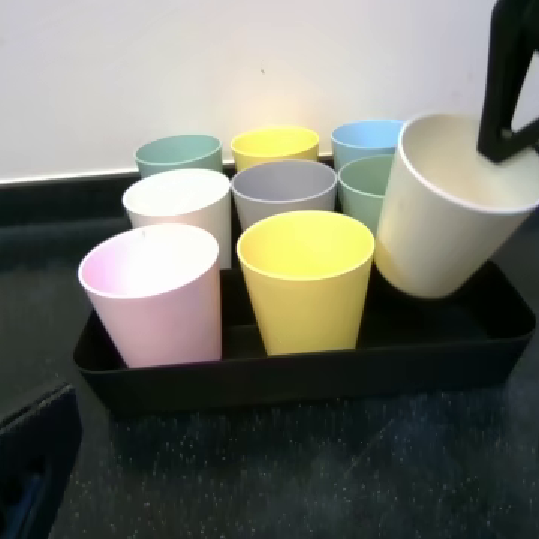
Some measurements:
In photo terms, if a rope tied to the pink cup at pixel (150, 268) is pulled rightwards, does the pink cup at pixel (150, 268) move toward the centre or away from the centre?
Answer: Toward the centre.
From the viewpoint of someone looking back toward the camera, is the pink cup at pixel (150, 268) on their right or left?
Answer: Right.
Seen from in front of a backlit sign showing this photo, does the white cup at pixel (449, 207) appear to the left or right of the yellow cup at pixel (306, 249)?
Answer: Right.
